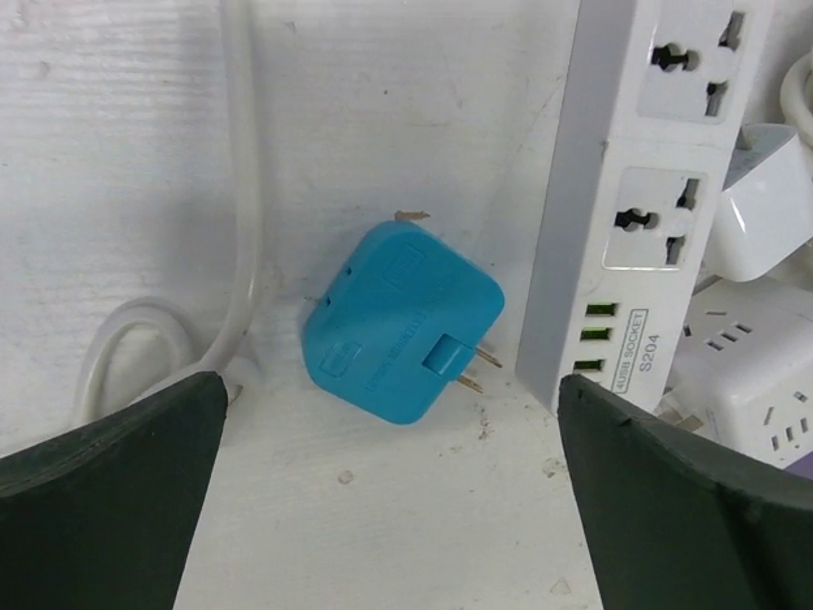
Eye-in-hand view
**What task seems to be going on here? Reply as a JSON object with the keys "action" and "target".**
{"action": "pick up", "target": "blue plug adapter"}

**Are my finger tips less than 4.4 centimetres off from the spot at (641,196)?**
No.

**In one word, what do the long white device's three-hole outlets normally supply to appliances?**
Electricity

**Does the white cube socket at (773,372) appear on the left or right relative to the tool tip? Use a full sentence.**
To bring the tool in line with the white cube socket at (773,372), nudge it right.

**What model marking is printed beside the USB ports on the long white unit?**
It is marked S204.

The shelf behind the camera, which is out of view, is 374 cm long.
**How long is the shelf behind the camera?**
The shelf behind the camera is 374 cm long.

